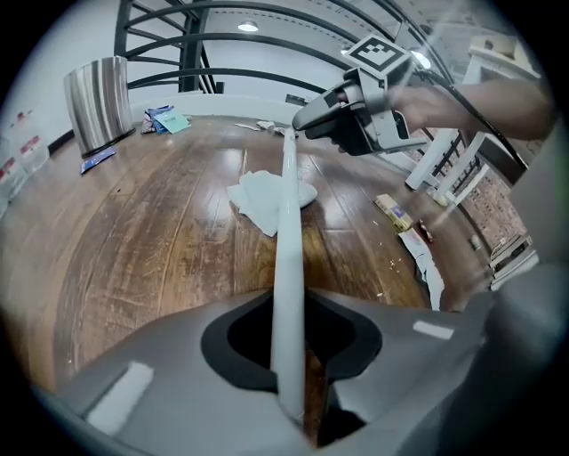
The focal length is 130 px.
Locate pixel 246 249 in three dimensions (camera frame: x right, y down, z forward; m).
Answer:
(-0.039, 0.027, 0.131)

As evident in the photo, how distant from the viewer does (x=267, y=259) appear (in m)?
0.130

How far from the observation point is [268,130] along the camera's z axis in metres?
0.430

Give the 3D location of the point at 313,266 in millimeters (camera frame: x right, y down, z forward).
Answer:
(30, 46, 136)

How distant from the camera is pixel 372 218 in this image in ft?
0.740

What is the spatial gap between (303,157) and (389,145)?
229 millimetres

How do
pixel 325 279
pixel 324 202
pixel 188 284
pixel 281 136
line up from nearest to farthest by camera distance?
pixel 188 284
pixel 325 279
pixel 324 202
pixel 281 136

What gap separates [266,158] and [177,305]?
28.2 centimetres

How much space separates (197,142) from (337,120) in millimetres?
315

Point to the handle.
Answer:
(287, 223)

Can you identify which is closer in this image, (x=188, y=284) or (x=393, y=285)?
(x=188, y=284)

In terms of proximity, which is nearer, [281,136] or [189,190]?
[189,190]

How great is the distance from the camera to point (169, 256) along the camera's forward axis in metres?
0.104

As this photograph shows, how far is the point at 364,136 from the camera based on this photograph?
0.539ft

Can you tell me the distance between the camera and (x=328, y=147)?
0.467m

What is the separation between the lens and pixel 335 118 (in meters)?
0.161

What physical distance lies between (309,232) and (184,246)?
0.141 m

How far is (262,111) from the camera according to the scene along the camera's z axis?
0.518 meters
